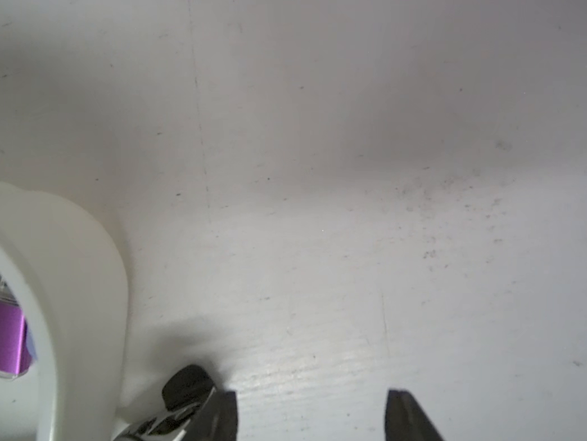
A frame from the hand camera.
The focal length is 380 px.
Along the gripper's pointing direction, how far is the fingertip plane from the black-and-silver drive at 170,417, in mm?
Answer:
46 mm or so.
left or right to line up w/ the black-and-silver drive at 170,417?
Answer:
Left, judging by the image.
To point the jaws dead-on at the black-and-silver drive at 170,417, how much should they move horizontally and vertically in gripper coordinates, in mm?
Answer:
It's 57 mm to the left and 67 mm down.
